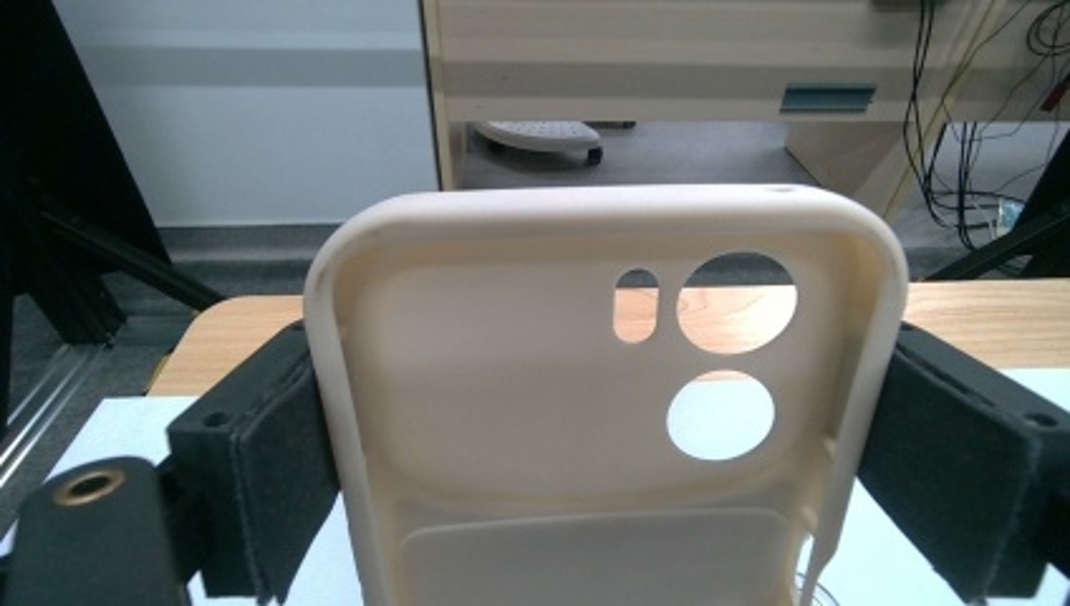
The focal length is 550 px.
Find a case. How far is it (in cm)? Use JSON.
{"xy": [533, 498], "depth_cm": 9.1}
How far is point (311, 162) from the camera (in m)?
1.272
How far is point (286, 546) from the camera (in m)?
0.072
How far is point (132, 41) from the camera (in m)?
1.084
